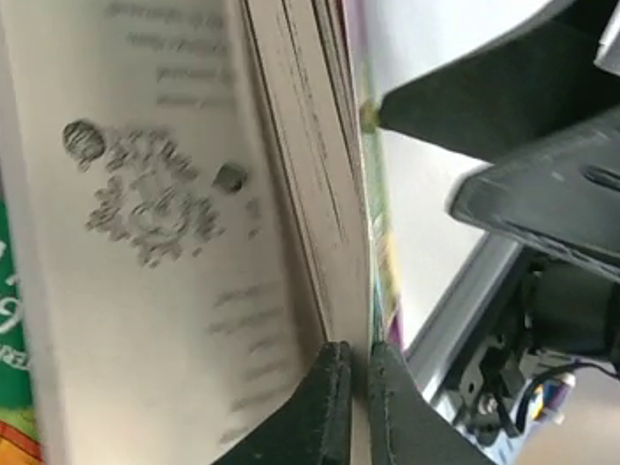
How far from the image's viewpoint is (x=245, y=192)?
230 millimetres

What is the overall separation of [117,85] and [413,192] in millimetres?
191

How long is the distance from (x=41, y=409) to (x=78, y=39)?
10.4 centimetres

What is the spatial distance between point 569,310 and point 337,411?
350 mm

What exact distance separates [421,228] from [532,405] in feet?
0.59

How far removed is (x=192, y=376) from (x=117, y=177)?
0.07 metres

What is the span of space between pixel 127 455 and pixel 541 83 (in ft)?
0.67

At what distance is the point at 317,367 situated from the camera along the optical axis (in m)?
0.12

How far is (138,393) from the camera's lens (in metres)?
0.20

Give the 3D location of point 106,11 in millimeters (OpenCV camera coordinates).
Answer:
(-59, -64, 207)

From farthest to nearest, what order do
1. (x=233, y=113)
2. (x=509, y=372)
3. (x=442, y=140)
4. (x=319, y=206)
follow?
1. (x=509, y=372)
2. (x=442, y=140)
3. (x=233, y=113)
4. (x=319, y=206)

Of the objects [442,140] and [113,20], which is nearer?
[113,20]

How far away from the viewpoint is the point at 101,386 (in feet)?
0.65

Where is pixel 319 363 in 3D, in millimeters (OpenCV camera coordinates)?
(2, 24, 125)

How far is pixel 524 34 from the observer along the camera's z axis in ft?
0.86

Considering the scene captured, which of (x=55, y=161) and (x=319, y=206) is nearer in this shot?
(x=319, y=206)

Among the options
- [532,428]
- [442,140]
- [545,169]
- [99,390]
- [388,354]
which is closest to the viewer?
[388,354]

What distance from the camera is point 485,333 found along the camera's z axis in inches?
16.09

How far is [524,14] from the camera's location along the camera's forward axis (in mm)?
430

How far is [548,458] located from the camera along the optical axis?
1.677 ft

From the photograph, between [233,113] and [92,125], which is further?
[233,113]

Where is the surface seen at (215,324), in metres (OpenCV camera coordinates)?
(-0.030, 0.030, 0.222)

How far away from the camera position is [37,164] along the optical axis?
7.53 inches
